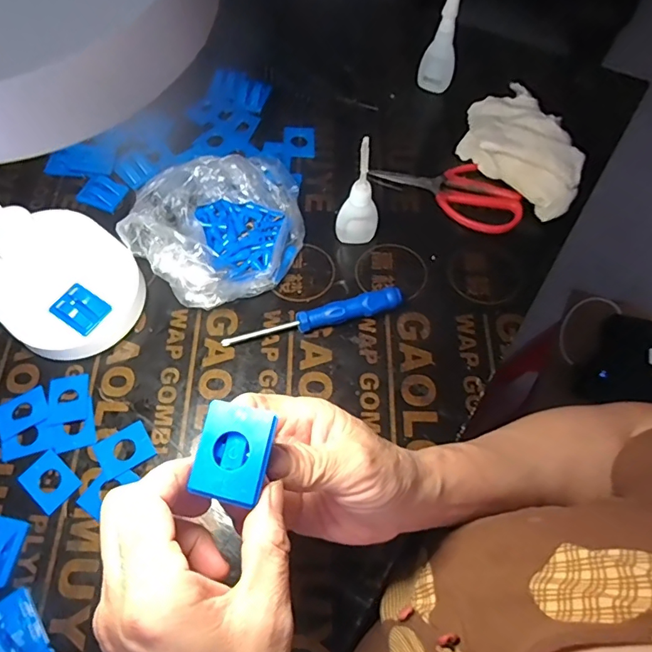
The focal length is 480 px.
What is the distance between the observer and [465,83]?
0.555 metres

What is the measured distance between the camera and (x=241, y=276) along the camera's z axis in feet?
1.326

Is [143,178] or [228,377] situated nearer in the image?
[228,377]

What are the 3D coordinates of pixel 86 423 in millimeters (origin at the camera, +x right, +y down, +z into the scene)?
(-192, 78, 363)

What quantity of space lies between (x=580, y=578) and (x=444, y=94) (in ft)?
1.603

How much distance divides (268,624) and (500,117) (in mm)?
482

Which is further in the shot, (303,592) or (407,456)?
(303,592)

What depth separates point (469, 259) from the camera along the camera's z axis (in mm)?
458

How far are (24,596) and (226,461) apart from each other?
222 millimetres

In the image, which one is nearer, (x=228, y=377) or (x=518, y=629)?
(x=518, y=629)

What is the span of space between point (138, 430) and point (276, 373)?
119 mm

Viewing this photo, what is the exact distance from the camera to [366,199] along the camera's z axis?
0.415 metres

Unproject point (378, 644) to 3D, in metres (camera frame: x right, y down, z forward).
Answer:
(0.030, 0.185, 0.271)

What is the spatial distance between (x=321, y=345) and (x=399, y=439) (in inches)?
3.91

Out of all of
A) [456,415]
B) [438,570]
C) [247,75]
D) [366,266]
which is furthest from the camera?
[247,75]

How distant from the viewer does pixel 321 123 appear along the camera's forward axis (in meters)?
0.529

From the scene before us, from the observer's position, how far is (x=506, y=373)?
121.2 centimetres

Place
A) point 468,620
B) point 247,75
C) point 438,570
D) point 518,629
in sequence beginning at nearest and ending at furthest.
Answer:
point 518,629 → point 468,620 → point 438,570 → point 247,75

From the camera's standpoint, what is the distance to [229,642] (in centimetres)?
16.7

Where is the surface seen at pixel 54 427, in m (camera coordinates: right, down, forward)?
(-0.218, 0.081, 0.359)

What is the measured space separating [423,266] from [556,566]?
0.890 ft

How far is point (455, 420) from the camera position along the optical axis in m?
0.382

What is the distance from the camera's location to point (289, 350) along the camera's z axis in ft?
1.325
